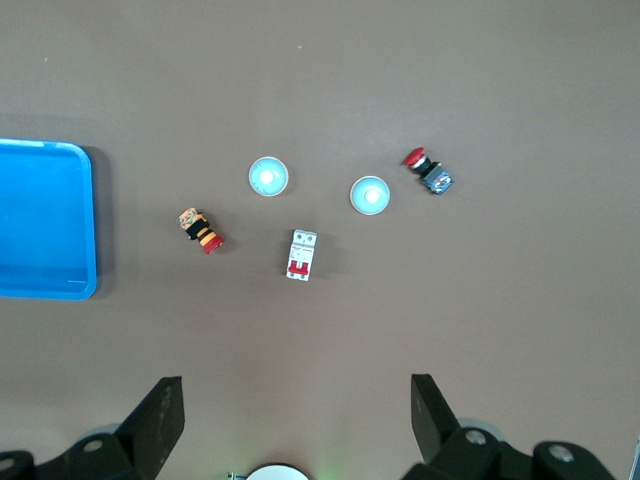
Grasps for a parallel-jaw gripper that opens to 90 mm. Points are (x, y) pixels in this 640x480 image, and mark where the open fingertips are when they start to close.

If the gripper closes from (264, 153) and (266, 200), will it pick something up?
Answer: Yes

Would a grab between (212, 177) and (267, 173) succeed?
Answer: No

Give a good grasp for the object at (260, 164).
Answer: [[265, 152], [273, 200]]

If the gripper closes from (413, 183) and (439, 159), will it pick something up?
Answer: Yes

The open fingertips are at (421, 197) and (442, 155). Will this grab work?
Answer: Yes

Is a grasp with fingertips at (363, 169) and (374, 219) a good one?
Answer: Yes

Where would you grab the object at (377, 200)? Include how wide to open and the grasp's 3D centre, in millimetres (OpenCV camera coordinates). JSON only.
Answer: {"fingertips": [[356, 215], [383, 174]], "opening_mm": 80, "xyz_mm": [77, -76, 636]}

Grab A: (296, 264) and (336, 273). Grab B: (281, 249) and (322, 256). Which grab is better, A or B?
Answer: B

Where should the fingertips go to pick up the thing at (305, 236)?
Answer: [[284, 250], [318, 256]]

